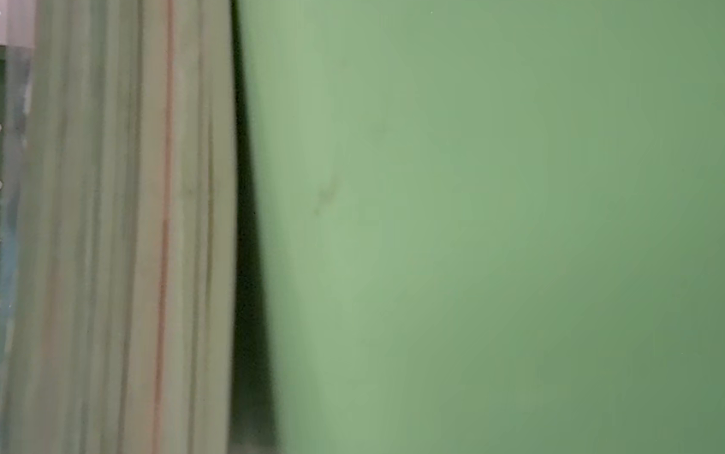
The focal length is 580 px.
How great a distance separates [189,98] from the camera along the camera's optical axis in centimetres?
7.8

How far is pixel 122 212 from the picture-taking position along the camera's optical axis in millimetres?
70

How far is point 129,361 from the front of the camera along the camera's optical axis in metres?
0.067

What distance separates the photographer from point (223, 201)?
0.255 feet

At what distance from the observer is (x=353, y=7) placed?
0.058 m

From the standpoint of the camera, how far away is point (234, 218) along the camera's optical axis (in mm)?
78

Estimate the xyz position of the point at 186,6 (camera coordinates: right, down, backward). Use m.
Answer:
(-0.025, -0.029, -0.081)

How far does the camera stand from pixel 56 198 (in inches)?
2.58

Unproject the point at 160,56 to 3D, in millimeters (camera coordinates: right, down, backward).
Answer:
(-28, -21, -78)

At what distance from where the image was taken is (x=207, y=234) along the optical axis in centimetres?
7.5

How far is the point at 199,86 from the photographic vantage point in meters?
0.079

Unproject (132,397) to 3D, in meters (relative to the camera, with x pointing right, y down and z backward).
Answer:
(-0.028, 0.019, -0.067)
